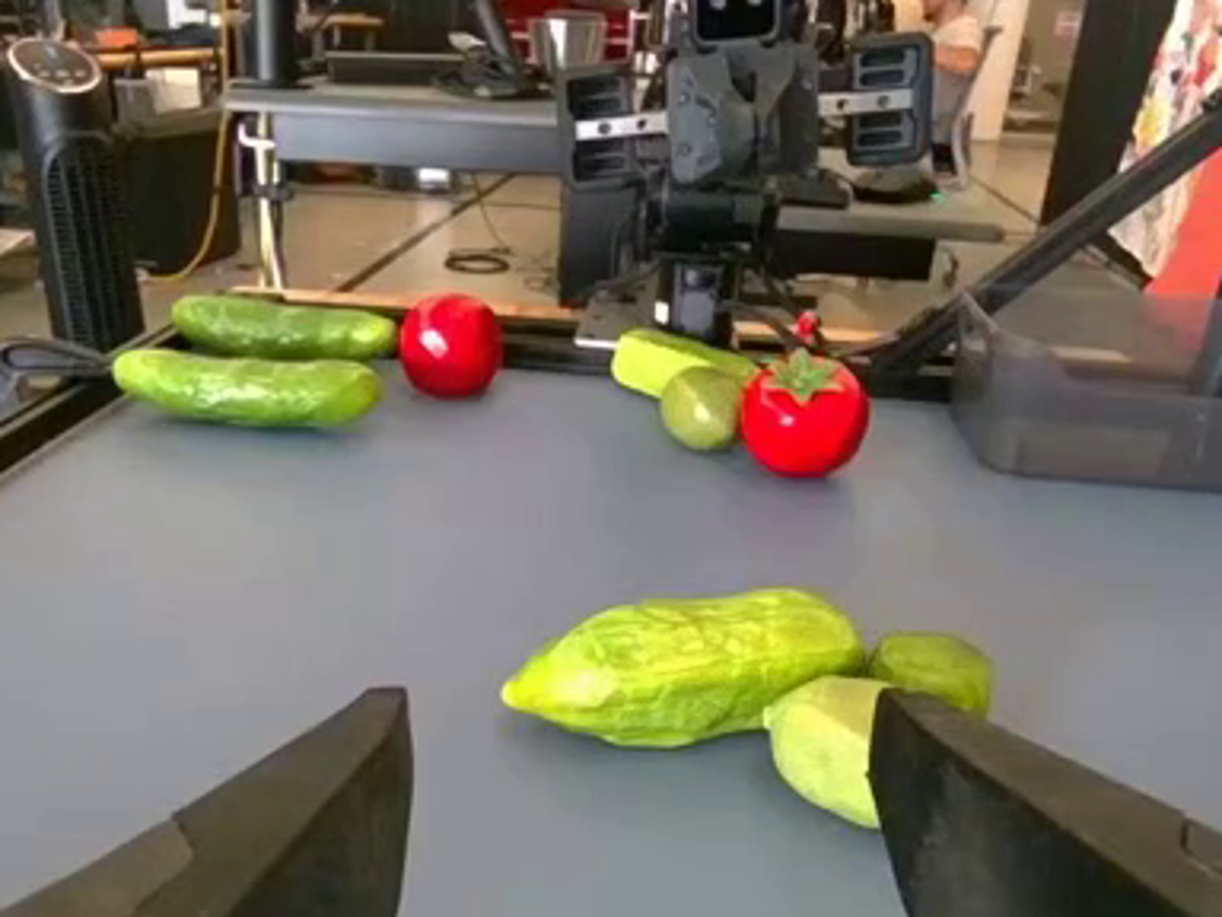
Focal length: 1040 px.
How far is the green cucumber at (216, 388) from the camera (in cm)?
64.0
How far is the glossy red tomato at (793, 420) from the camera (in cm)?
54.9
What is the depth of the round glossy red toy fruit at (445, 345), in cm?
67.3
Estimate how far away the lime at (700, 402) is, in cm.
61.4
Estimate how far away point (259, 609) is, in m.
0.443
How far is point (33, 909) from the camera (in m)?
0.063
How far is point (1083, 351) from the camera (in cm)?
69.2
